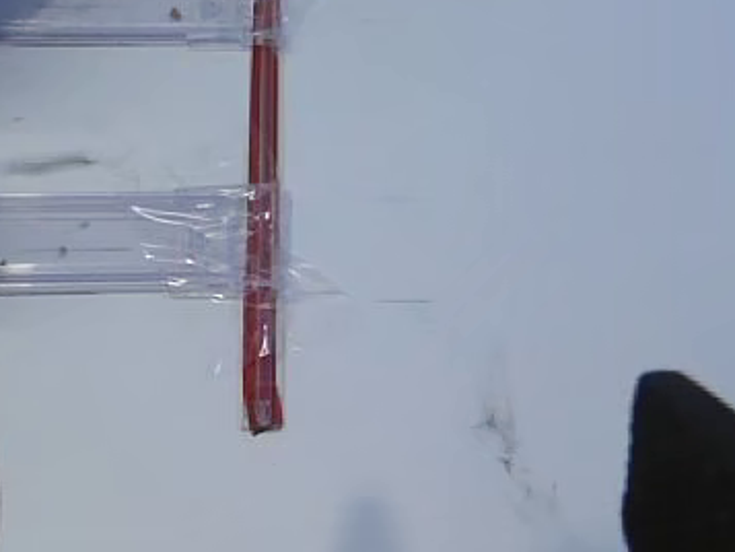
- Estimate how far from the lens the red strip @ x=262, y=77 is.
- It's about 37.5 cm away.
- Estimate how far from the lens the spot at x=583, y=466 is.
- It's about 30.7 cm away.
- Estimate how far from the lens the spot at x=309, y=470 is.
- It's about 30.0 cm away.
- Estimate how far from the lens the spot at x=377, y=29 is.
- It's about 39.1 cm away.
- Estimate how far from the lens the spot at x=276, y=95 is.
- It's about 37.1 cm away.
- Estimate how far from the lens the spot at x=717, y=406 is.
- It's about 11.1 cm away.
